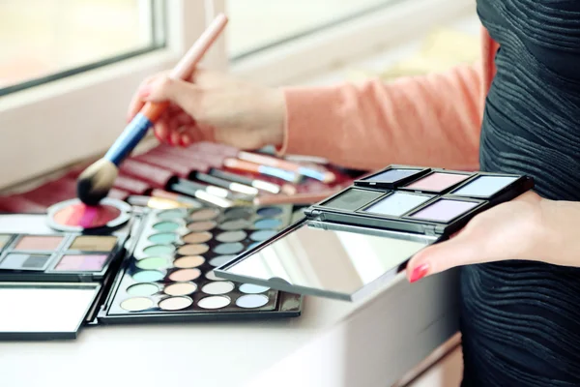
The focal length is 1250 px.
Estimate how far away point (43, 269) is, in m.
0.835
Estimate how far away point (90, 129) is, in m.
1.085
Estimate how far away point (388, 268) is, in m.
0.702
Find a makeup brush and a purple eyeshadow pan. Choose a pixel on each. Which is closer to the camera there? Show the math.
Makeup brush: pixel (140, 124), depth ≈ 93.4 cm
Purple eyeshadow pan: pixel (445, 210), depth ≈ 74.2 cm
Compare the depths: 74.2 < 93.4
Closer: purple eyeshadow pan
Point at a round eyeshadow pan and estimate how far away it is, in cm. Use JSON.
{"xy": [88, 215], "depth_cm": 91.2}
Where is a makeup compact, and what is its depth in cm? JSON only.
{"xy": [369, 229], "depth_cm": 74.9}
